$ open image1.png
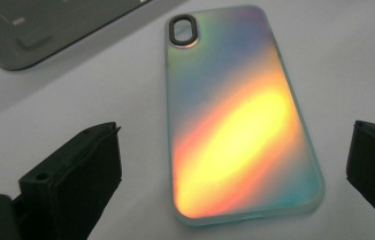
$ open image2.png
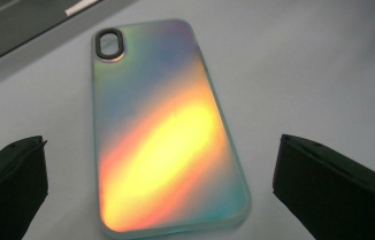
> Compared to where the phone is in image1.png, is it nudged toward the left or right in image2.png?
left
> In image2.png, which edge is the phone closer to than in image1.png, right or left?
left
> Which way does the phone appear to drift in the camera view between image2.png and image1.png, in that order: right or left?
right
